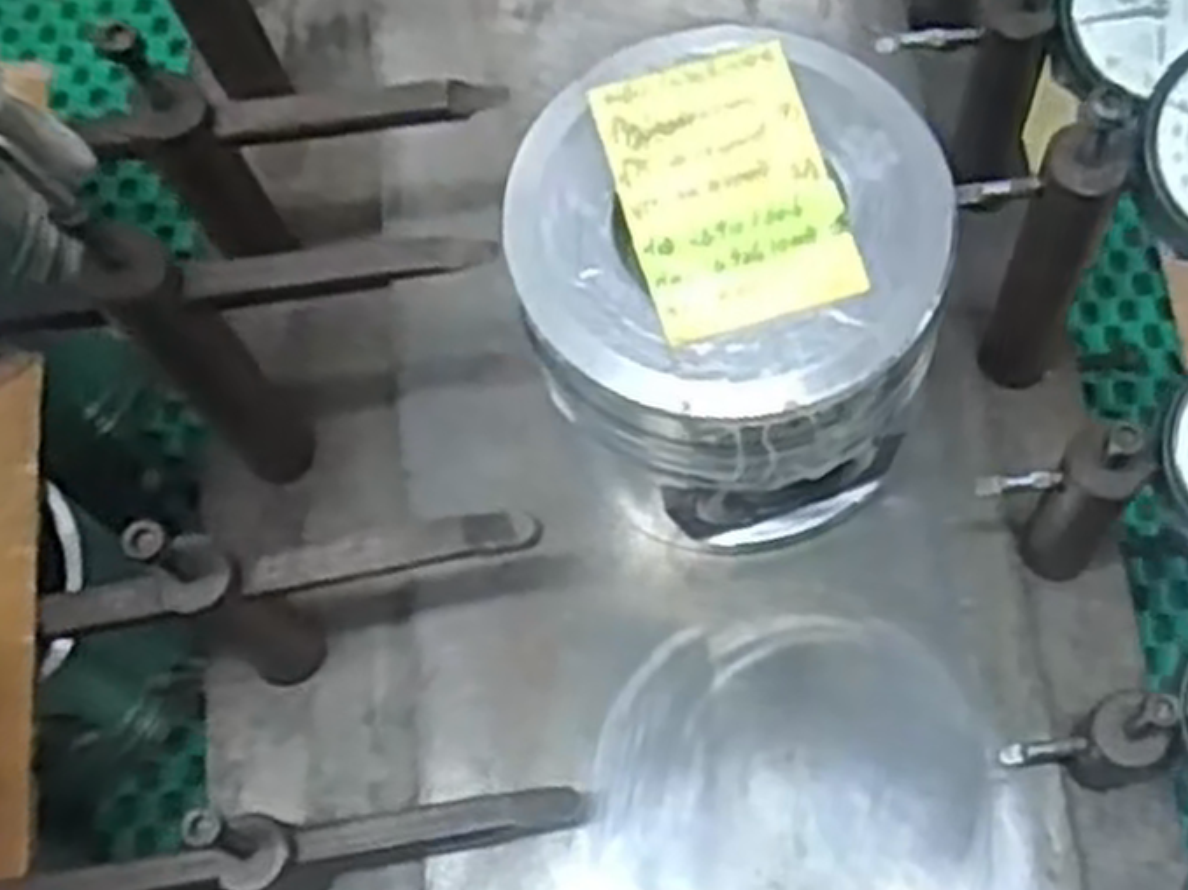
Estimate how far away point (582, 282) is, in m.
0.34
